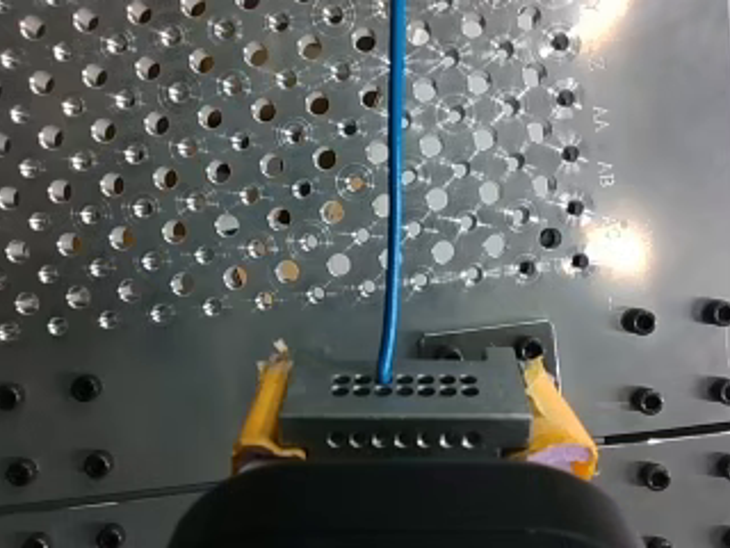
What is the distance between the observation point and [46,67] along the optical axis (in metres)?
0.261

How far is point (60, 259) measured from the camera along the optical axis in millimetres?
265

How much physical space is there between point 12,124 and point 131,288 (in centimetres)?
7.4

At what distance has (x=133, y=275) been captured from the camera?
265 millimetres

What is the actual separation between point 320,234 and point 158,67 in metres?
0.085

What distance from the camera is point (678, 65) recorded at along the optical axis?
9.79 inches

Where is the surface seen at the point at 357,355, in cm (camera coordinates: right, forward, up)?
(-0.3, 26.2, -3.1)

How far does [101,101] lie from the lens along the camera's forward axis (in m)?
0.261

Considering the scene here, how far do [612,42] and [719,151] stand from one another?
0.185ft

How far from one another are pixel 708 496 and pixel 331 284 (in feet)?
0.544

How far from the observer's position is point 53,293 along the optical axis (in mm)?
267

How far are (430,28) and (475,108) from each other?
0.033 meters

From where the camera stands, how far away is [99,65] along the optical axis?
26.0cm

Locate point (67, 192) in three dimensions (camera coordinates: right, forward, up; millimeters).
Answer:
(-112, 266, 31)

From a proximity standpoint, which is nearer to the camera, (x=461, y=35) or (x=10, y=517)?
(x=461, y=35)

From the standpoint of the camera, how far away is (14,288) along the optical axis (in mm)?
267

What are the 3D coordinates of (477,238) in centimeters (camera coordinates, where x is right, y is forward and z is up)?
(4.2, 25.6, 1.3)

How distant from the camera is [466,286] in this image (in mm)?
258

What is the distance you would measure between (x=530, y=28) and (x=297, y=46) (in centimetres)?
8.5
